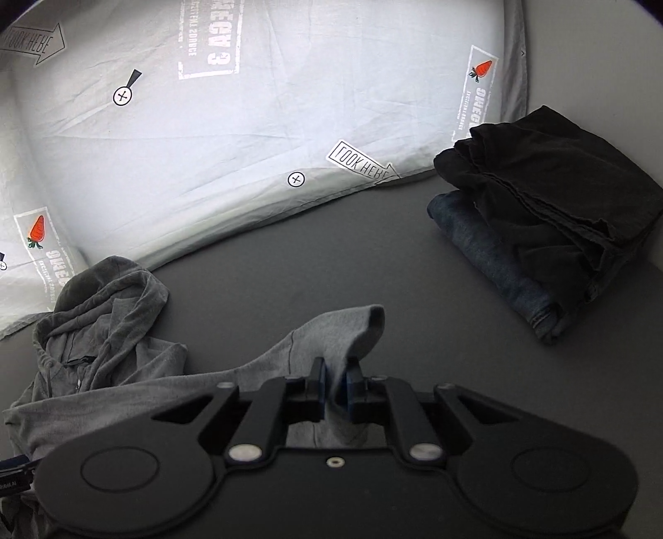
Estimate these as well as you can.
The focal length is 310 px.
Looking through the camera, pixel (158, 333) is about 34.7 centimeters away.
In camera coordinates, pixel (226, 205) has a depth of 45.2 centimeters.
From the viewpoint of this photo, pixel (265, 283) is 38.7 centimeters away.
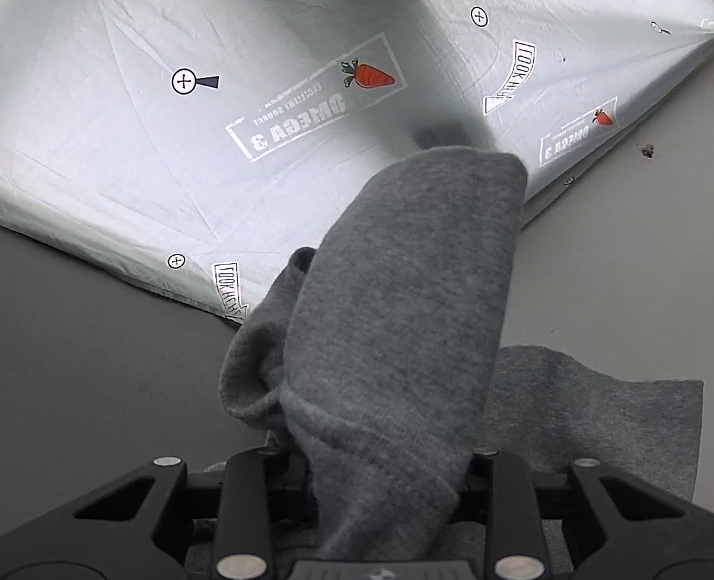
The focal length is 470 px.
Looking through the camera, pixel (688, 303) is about 73.0 centimeters away.
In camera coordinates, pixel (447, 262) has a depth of 10.8 centimeters.
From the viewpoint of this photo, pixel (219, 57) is 44.9 centimeters away.
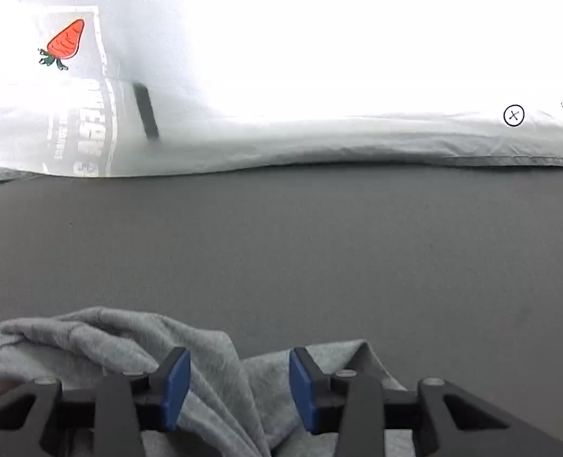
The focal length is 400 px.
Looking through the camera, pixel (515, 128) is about 39.7 centimeters away.
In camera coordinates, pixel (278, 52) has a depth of 33.0 centimeters.
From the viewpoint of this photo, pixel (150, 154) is 40.4 centimeters away.
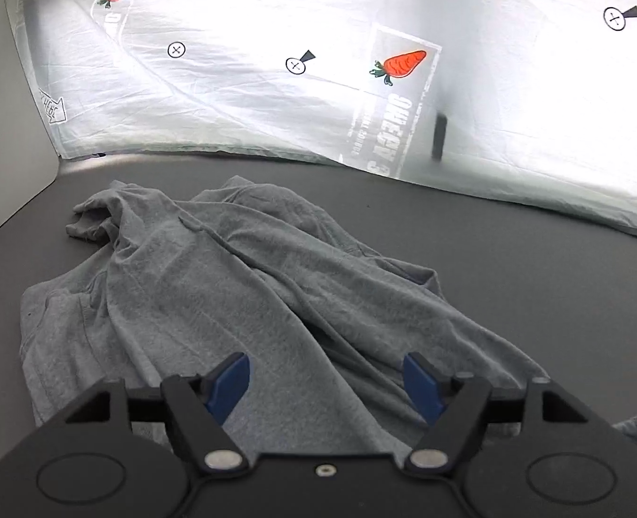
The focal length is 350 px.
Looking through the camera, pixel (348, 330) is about 27.1 centimeters away.
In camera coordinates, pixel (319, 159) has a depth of 48.0 centimeters.
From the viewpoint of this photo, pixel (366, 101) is 40.6 centimeters away.
